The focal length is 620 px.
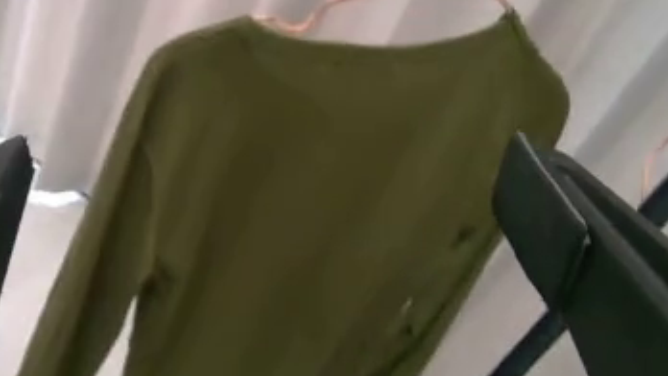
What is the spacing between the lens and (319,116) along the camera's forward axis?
0.552 m

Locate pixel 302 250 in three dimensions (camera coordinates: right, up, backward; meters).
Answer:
(-0.031, -0.062, -0.636)

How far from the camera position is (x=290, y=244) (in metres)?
0.628

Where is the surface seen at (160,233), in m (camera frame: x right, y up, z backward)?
(-0.157, -0.041, -0.561)

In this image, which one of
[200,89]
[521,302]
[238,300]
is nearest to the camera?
[200,89]

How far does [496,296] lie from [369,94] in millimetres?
878

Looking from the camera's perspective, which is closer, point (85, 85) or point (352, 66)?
point (352, 66)

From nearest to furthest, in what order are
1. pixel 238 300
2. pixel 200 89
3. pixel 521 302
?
pixel 200 89 → pixel 238 300 → pixel 521 302

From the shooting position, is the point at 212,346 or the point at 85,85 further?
the point at 85,85

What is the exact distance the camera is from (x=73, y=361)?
63.2cm

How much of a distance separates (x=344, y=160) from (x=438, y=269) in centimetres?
22.1

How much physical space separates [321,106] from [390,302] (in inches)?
11.10

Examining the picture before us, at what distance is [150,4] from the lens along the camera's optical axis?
4.622 feet

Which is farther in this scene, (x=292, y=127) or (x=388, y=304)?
(x=388, y=304)

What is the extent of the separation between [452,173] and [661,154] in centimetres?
69.4

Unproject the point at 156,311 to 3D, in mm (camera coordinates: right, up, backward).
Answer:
(-175, -124, -612)

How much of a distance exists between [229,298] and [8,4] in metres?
1.287

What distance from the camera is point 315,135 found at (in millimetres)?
565

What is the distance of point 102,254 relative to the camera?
0.559 metres

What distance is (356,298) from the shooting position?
682 millimetres

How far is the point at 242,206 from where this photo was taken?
1.934ft

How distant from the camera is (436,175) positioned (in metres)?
0.621

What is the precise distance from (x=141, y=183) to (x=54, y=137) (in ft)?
3.710
